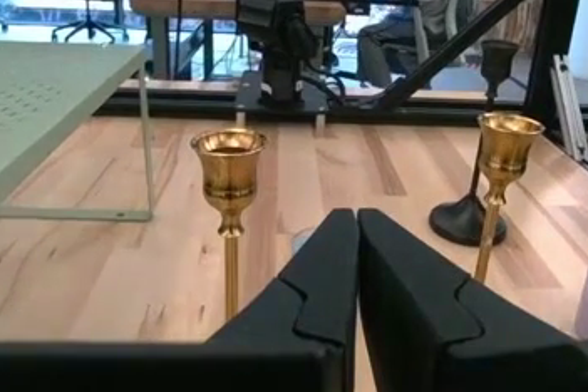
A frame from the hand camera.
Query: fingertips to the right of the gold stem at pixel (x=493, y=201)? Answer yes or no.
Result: No.
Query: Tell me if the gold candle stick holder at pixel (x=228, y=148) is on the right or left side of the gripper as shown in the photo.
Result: Left.
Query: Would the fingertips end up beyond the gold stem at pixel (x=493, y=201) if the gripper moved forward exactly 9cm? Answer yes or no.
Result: No.
